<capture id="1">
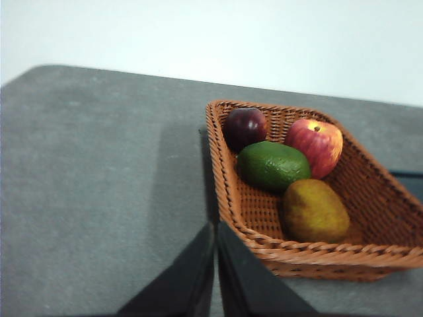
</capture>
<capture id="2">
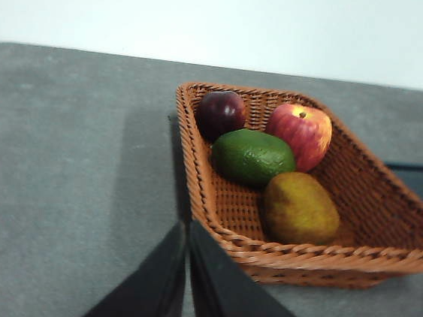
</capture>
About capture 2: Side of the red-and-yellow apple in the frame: right.
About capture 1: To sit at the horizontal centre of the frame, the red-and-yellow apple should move left.
